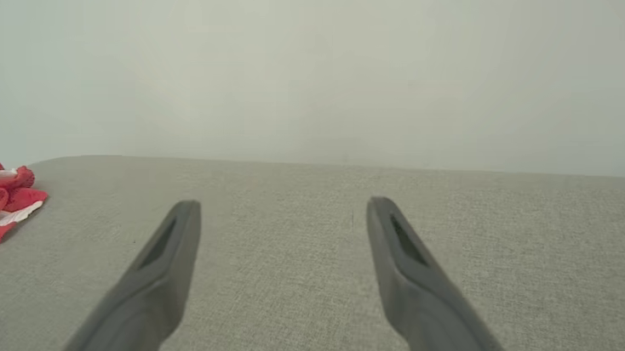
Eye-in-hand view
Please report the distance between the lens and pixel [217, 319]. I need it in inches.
9.1 inches.
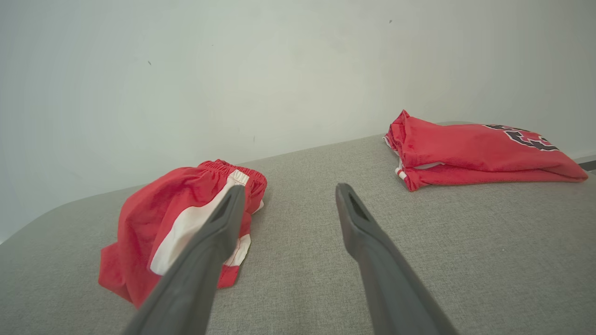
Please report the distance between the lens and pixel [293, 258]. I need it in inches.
9.2 inches.
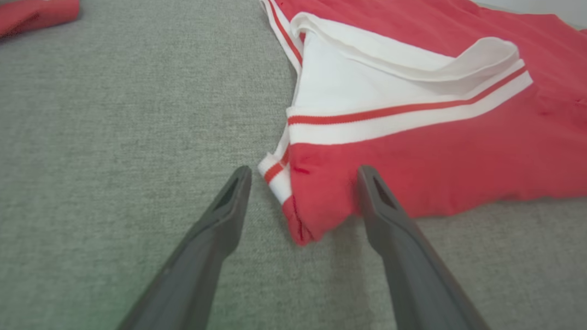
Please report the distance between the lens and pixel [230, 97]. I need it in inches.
5.7 inches.
